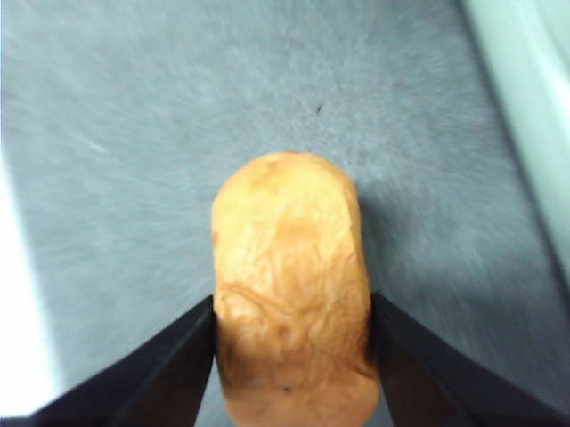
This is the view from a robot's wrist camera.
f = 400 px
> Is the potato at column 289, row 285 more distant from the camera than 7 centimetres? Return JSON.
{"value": true}
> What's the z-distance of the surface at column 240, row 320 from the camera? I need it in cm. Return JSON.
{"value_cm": 10.5}
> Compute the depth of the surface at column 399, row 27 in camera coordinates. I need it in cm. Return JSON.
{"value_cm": 18.1}
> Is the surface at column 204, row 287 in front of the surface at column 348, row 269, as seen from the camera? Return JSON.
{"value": false}
